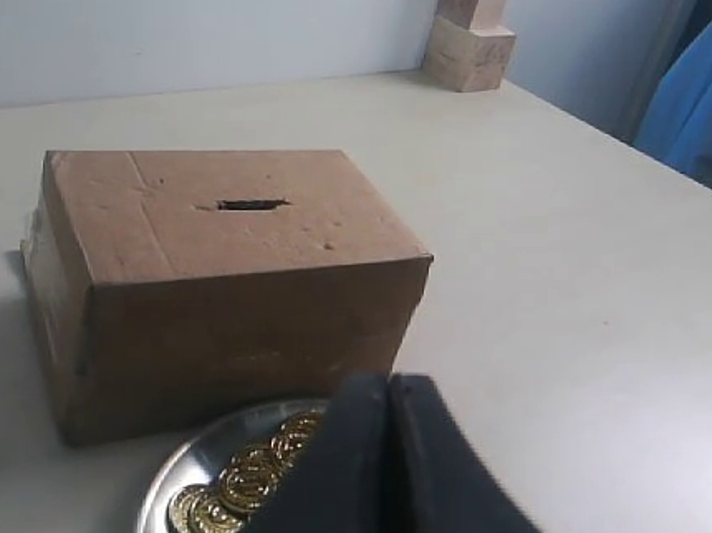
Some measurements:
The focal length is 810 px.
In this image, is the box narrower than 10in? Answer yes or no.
yes
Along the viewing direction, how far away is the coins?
The camera is 16.3in from the coins.
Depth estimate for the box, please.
Maybe 16.0in.
